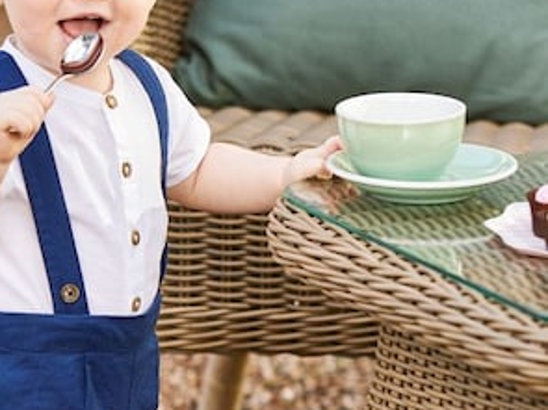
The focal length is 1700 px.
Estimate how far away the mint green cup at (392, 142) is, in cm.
159.0
